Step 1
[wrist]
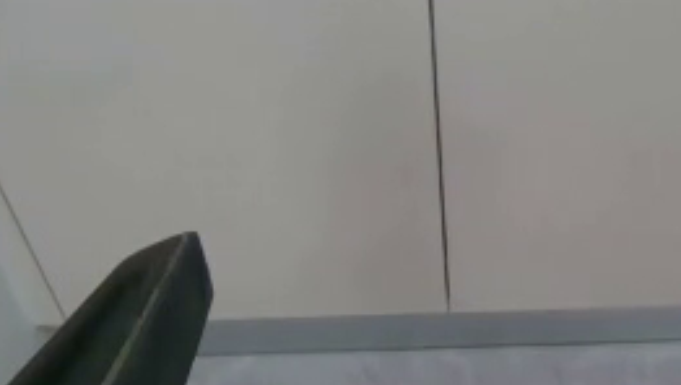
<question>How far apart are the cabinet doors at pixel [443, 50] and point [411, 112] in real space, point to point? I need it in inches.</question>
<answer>2.7</answer>
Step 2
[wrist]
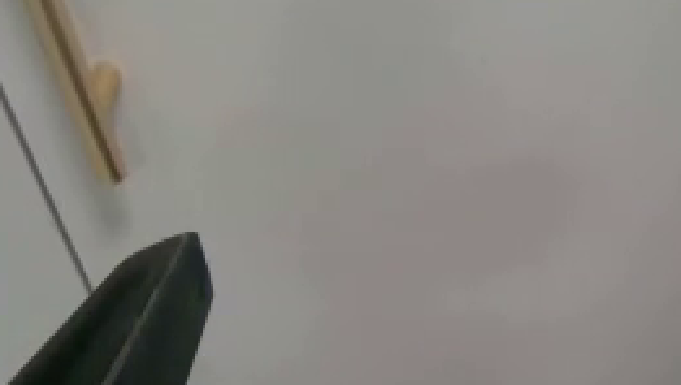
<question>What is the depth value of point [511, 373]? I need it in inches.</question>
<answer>16.3</answer>
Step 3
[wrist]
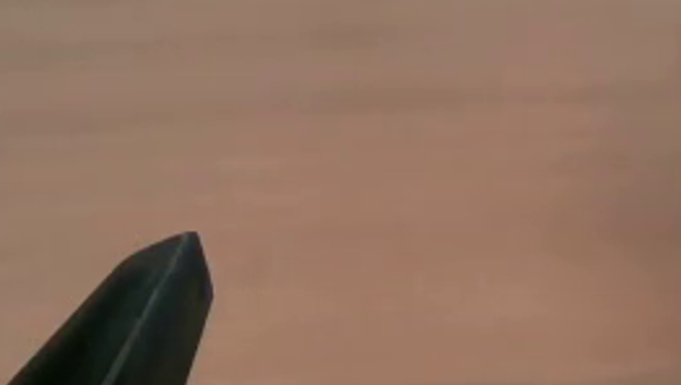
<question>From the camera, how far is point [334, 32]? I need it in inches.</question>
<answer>25.7</answer>
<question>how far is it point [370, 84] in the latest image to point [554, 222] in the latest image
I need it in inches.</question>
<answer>7.3</answer>
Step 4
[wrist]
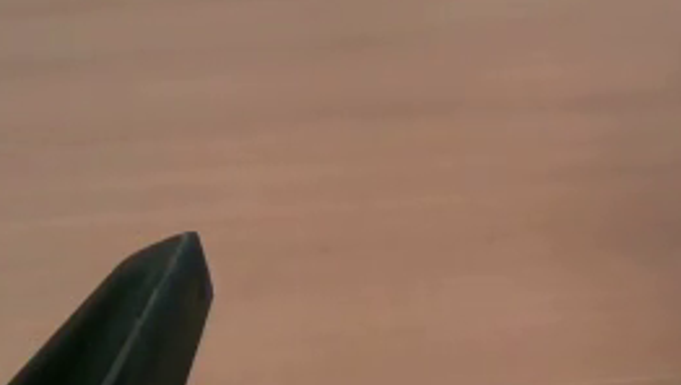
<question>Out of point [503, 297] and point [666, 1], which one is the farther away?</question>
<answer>point [666, 1]</answer>
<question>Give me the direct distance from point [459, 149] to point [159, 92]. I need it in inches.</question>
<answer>8.6</answer>
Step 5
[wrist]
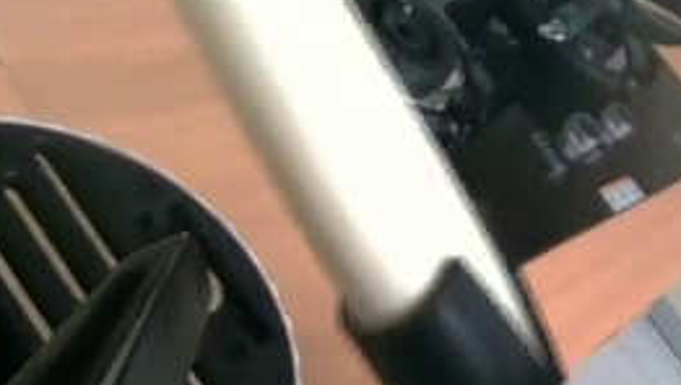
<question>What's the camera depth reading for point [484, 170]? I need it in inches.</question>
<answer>29.3</answer>
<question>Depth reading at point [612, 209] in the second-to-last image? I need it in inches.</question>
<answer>18.8</answer>
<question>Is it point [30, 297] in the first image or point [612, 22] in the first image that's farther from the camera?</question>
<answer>point [30, 297] in the first image</answer>
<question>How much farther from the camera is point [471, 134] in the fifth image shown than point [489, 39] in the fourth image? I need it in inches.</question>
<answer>4.6</answer>
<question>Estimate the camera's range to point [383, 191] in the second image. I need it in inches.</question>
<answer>13.5</answer>
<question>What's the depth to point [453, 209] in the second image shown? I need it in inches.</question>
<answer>13.7</answer>
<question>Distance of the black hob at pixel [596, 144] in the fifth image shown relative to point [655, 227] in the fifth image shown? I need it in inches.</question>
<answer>4.4</answer>
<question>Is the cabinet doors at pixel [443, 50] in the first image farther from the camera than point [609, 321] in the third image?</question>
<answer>yes</answer>
